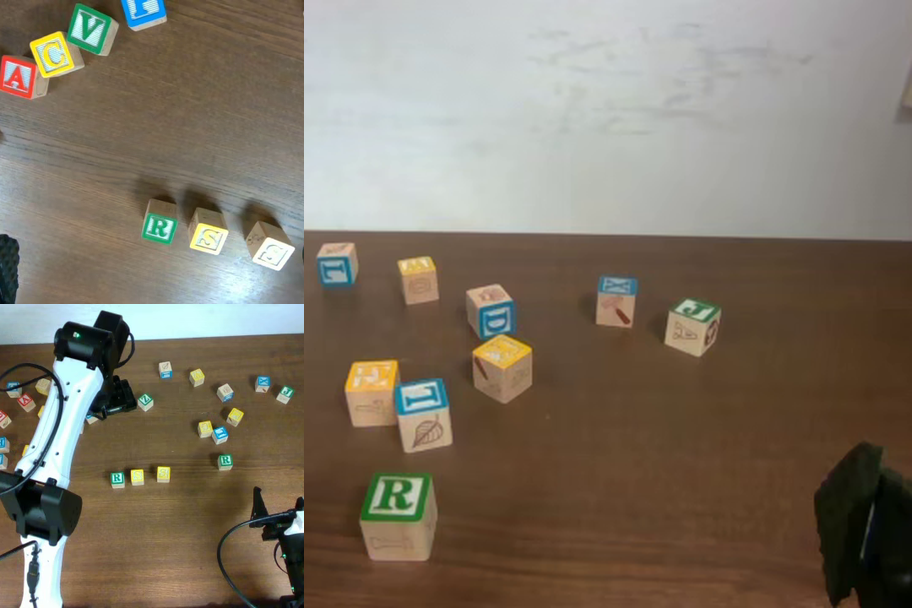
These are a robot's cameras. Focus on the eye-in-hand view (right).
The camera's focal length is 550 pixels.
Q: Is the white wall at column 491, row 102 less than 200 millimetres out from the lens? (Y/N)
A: N
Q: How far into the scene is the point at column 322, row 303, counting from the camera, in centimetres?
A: 45.9 centimetres
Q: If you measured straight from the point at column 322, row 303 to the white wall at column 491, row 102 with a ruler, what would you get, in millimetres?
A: 261 millimetres
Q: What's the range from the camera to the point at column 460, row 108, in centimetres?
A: 54.4 centimetres
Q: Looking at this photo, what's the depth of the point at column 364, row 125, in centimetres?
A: 54.2 centimetres
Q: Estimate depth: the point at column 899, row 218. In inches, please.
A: 25.5 inches
